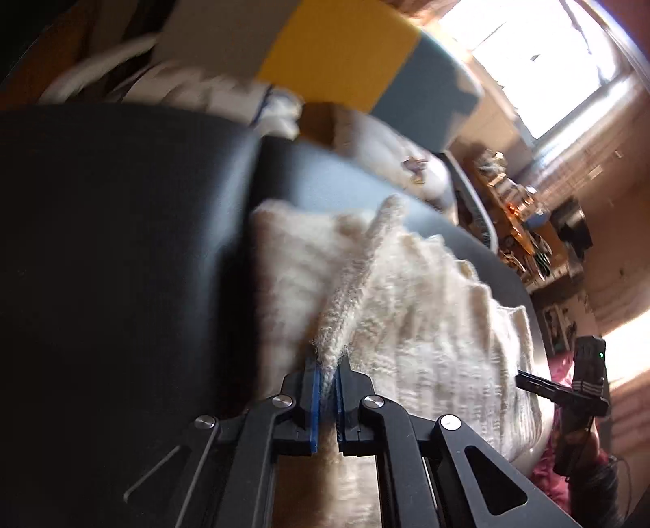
[request] Not the pixel distance, the real one: how far is the point at (160,362) from the point at (395,367)? Use cm.
[reply] 14.3
[request] Which sits in front relative to the camera, the point at (160,362) or the point at (223,269)?
[reply] point at (160,362)
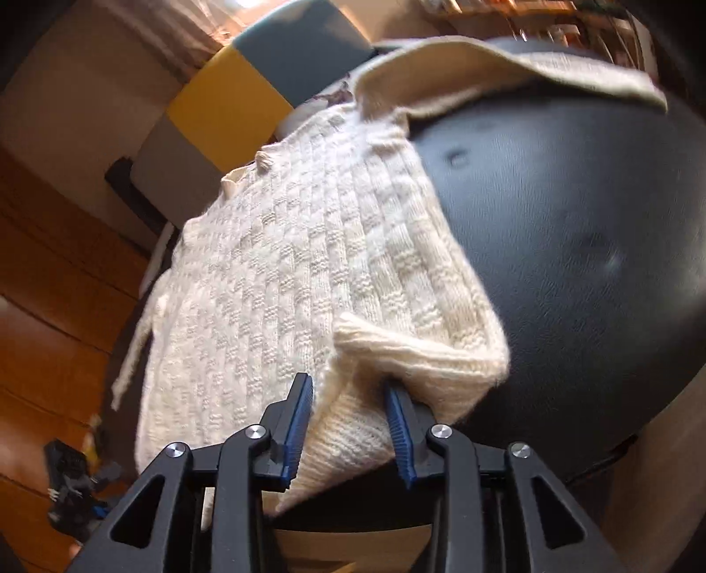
[request] Not the pixel distance, the real one: how far is the point at (505,138) from the point at (229,108)? Use cm.
[reply] 102.4
[request] Which sits in front relative to the camera, the point at (146,202) or the point at (505,138)?
[reply] point at (505,138)
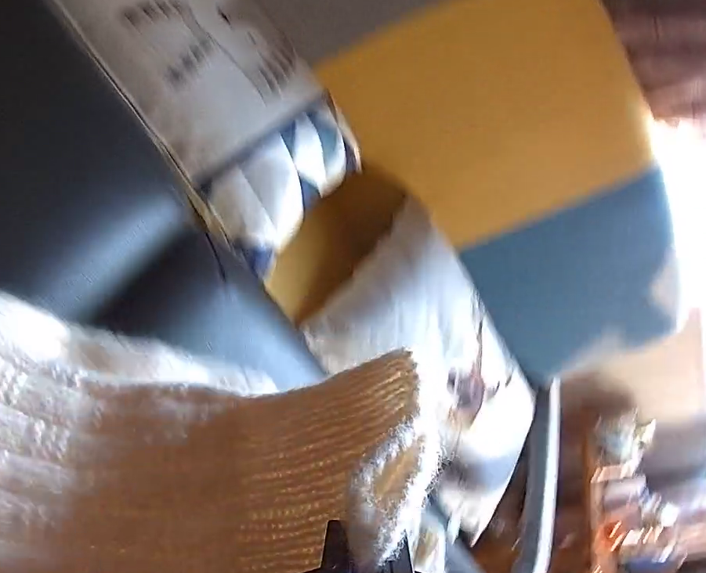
[request] Not the pixel distance, the real one: how far is the point at (537,163) from the point at (349,135)? Use cm.
[reply] 31.1
[request] Which sits in front relative to the camera, the point at (602,506) or the point at (42,260)?
[reply] point at (42,260)
